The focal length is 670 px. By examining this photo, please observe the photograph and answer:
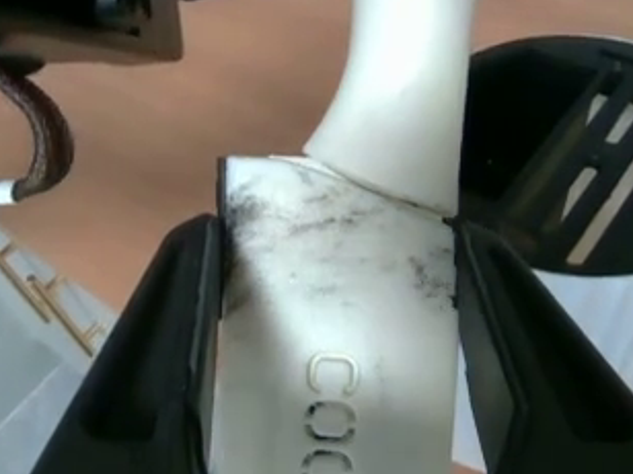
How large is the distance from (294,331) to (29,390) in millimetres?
1326

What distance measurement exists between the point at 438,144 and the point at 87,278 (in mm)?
464

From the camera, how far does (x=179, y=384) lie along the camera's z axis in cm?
8.6

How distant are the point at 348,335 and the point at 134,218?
1.591 feet

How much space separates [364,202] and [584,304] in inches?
5.94

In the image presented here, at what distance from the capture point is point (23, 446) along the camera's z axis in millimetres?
1283

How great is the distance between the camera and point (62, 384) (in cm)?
133.3

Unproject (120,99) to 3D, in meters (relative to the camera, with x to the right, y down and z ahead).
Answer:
(-0.208, -0.144, 0.698)

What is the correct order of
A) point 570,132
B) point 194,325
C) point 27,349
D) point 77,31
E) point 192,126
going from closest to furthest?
point 194,325, point 77,31, point 570,132, point 192,126, point 27,349

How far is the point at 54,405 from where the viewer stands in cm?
131.5

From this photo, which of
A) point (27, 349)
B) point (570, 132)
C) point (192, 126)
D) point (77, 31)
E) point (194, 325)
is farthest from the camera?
point (27, 349)

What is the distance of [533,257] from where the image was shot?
0.251 meters

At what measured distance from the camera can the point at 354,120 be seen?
0.129 meters

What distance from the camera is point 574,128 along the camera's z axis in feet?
0.958

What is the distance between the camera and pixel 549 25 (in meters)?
0.653

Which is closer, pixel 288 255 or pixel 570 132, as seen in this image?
pixel 288 255

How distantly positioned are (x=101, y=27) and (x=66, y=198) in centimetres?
49.6

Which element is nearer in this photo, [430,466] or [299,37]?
[430,466]

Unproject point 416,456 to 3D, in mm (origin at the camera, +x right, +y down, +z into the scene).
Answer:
(18, 40, 120)

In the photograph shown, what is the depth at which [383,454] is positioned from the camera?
0.391 feet

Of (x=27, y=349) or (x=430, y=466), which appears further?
(x=27, y=349)

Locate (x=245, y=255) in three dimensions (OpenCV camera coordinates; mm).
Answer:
(-13, 4, 124)

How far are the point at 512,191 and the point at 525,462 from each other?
20.3 cm
